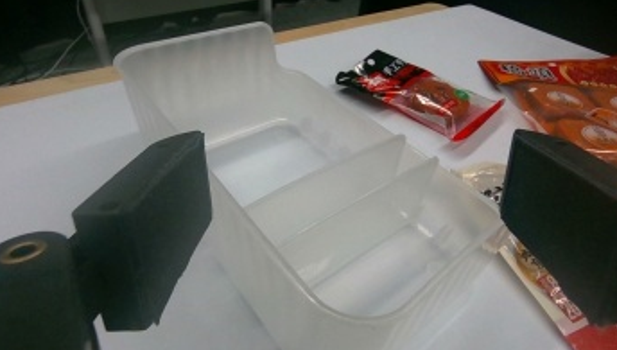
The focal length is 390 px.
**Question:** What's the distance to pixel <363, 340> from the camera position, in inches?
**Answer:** Approximately 5.2 inches.

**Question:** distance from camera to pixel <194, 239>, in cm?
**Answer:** Looks like 9.7 centimetres.

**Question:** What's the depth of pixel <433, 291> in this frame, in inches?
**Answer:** Pixel <433, 291> sits about 5.9 inches away.

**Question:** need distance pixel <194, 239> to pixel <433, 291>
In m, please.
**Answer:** It's about 0.096 metres.

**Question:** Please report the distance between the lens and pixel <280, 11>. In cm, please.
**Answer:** About 240.2 centimetres from the camera.

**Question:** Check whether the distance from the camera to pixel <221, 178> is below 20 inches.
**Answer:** yep

